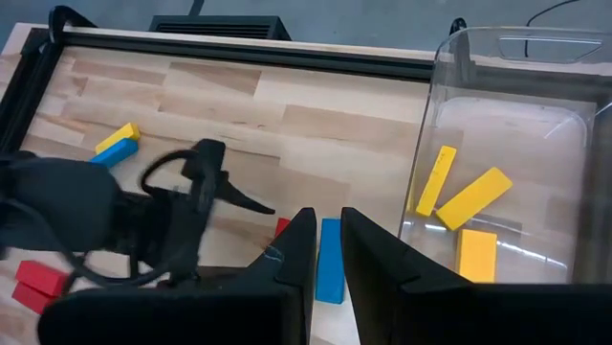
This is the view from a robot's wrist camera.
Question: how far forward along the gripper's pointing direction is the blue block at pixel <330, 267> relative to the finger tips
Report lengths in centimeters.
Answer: 18.7 centimeters from the fingertips.

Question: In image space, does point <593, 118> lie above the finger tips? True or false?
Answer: True.

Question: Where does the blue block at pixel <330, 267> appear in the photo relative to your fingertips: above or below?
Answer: In the photo, the blue block at pixel <330, 267> is below the fingertips.

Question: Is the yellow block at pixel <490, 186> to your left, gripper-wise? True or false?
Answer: false

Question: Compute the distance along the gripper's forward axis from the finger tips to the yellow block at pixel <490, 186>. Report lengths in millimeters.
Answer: Around 190 millimeters to go.

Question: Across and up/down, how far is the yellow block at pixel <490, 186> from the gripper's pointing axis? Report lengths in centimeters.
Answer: Go 17.6 centimeters right and 6.9 centimeters down.

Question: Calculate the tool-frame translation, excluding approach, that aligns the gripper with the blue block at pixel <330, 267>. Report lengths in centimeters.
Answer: Move 1.7 centimeters right and 16.5 centimeters down.

